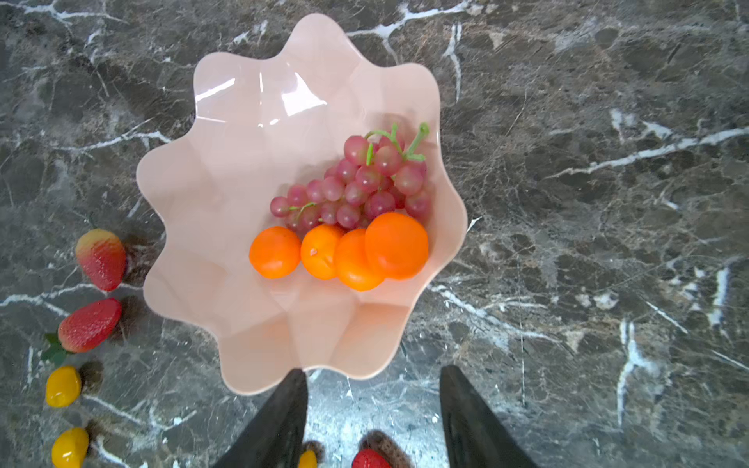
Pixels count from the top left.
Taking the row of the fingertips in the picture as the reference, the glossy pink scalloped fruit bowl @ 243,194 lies above it.
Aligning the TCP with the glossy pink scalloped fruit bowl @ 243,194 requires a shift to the left.
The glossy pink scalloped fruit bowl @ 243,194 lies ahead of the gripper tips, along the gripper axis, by 17.8 cm.
